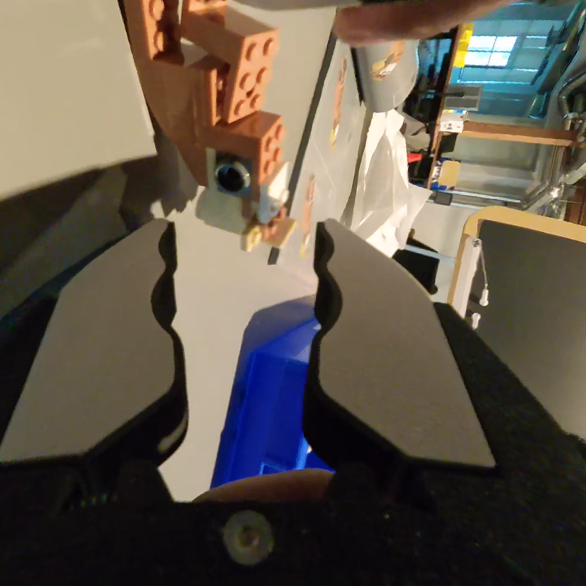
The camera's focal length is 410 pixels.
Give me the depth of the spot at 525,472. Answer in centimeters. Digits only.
6.9
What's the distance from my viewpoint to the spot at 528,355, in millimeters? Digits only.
656
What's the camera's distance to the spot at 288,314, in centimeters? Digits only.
34.6
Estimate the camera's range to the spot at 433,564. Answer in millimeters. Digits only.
53
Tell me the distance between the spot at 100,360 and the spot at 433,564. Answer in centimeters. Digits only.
5.9
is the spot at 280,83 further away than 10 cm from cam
Yes.
